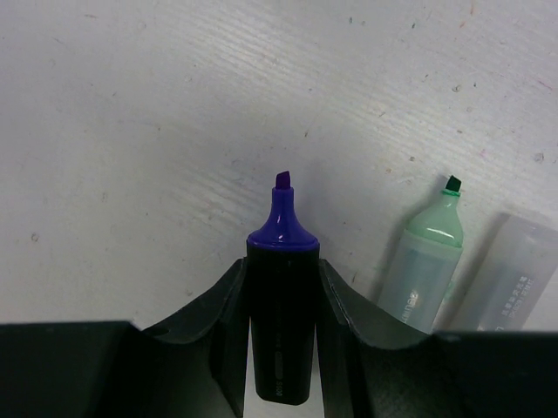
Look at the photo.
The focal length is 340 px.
[INFO] distance from fingertips to the purple cap at x=282, y=234: 2.6 centimetres
